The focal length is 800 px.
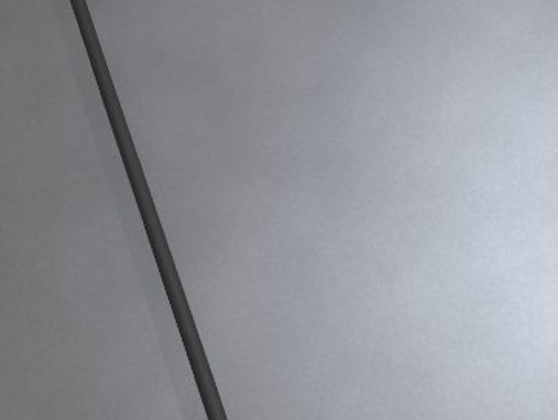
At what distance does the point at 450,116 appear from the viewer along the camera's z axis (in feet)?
0.562

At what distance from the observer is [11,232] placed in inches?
6.83

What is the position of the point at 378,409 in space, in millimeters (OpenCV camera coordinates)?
(19, 37, 149)

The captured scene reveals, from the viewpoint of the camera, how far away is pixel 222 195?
17.1 centimetres

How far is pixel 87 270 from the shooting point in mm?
168

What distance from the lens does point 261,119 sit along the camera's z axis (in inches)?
6.96

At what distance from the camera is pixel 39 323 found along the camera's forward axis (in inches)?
6.47

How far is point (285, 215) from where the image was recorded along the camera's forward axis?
0.167 metres

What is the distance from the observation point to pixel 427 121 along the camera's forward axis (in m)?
0.172

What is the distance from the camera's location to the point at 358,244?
0.533 feet
